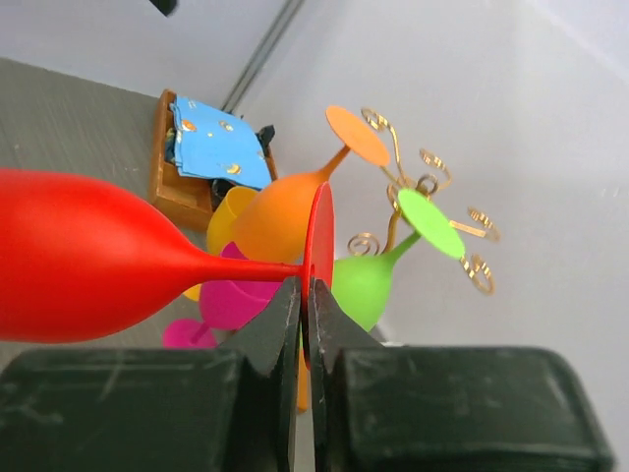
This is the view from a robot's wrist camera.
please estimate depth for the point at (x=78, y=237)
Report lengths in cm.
14.8

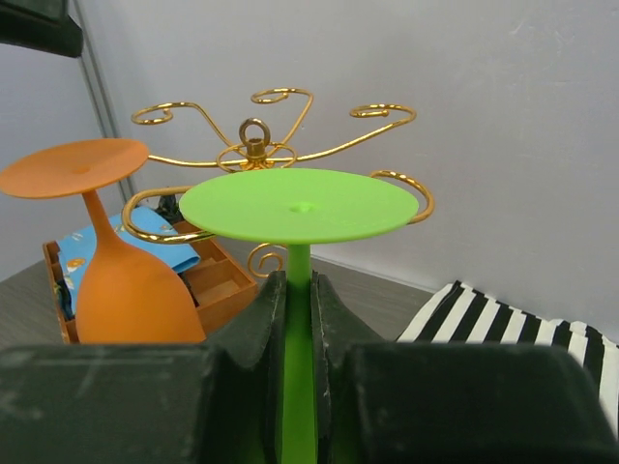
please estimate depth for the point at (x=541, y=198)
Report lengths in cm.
49.8

